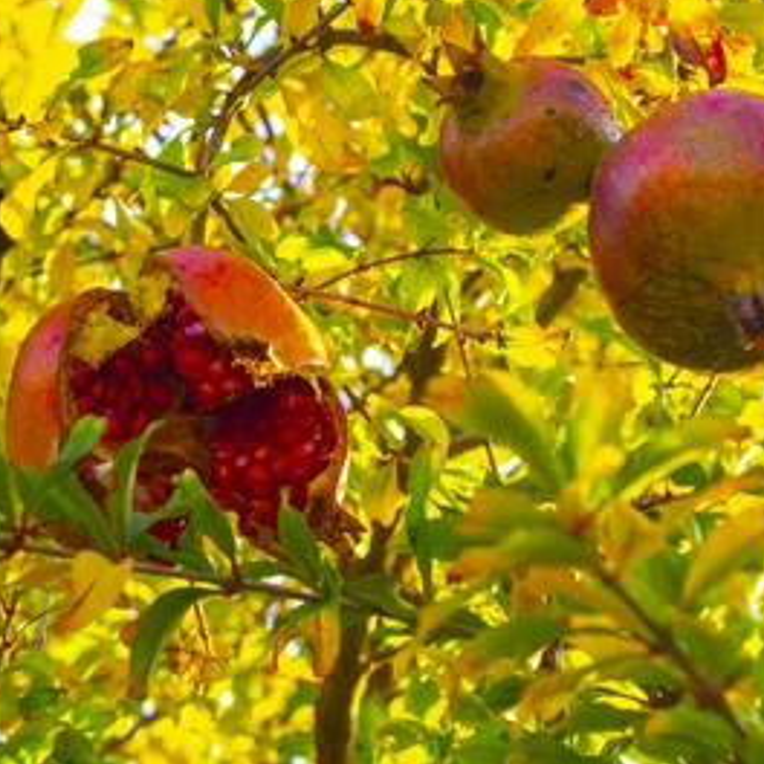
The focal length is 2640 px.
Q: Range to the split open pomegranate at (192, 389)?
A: Approximately 0.836m.
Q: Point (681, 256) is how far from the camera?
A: I'd say 0.723m.
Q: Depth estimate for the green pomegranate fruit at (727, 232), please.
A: About 0.718m from the camera.
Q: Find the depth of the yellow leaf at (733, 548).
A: I'd estimate 0.570m.
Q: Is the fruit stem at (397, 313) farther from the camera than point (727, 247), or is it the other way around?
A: The fruit stem at (397, 313) is deeper.
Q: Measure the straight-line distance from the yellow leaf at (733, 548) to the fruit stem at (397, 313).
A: I get 0.285m.
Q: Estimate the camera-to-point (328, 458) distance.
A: About 0.832m.
